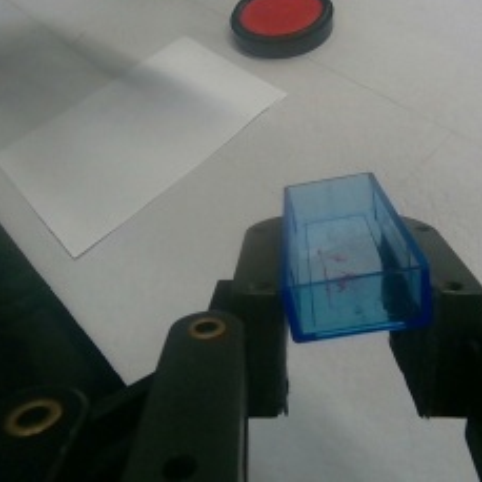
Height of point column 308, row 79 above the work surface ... 0.0 cm
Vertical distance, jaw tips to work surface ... 8.5 cm
